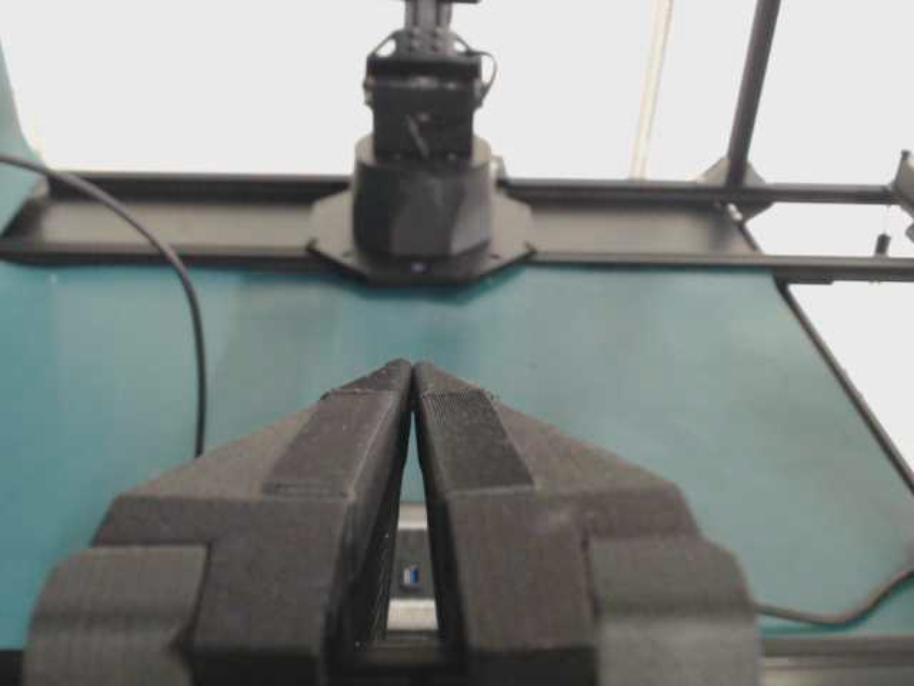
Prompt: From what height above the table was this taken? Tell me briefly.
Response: The camera is 37 cm above the table.

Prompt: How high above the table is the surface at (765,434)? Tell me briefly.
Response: Relative to the table, the height of the surface at (765,434) is 0 cm.

